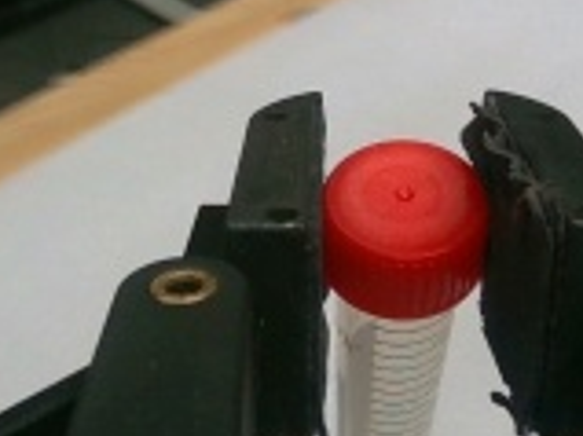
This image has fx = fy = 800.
The estimated depth of pixel <438, 71> from the camera is 50.3 cm.
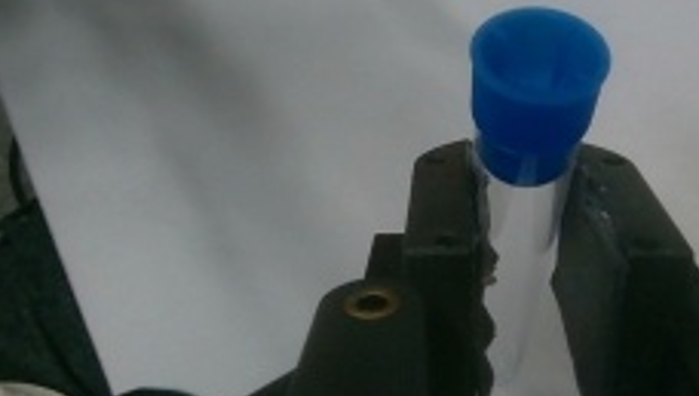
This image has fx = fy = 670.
The estimated depth of pixel <663, 1> from the camera is 26.7 cm.
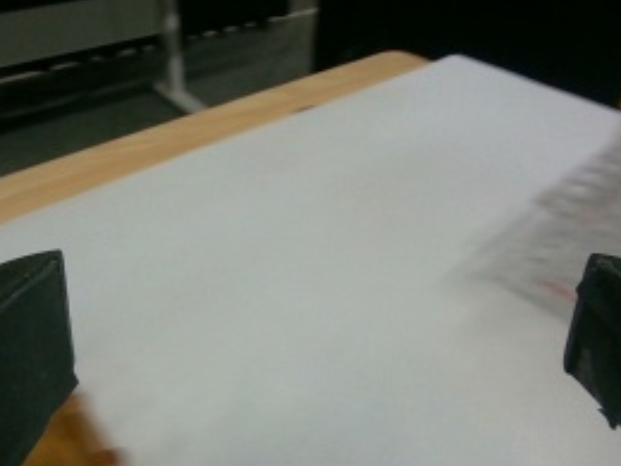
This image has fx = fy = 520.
The estimated depth of pixel <204, 252> from the camera is 37.2 cm.
